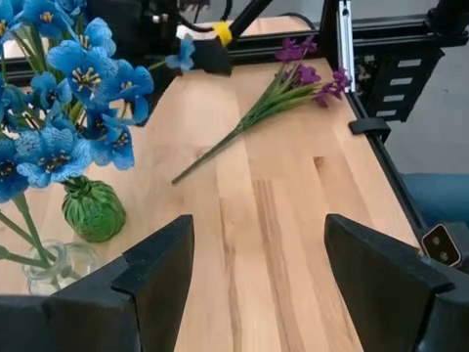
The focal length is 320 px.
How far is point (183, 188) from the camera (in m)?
0.438
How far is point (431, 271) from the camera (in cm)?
6.6
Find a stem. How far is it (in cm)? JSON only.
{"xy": [234, 132], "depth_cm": 49.3}
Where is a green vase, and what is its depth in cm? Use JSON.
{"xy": [94, 211], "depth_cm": 36.5}
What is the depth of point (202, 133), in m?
0.502
